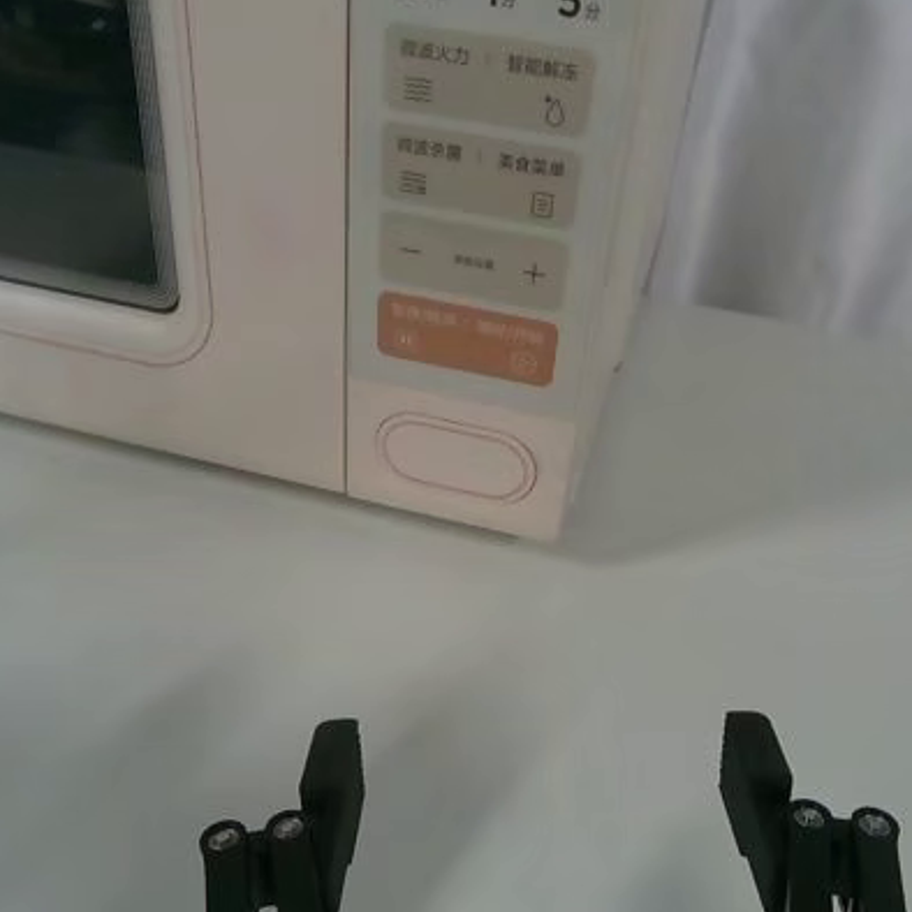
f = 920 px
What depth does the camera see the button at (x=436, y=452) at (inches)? 12.7
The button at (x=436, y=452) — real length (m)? 0.057
